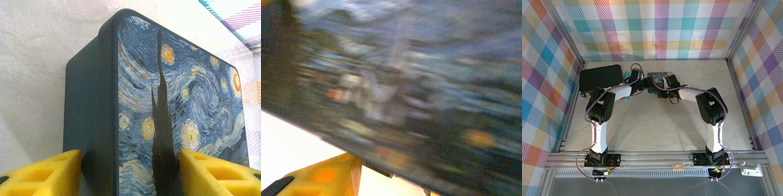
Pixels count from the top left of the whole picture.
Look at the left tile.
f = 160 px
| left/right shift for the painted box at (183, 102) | Right: 3.4 cm |
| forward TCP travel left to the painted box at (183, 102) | 2.1 cm |
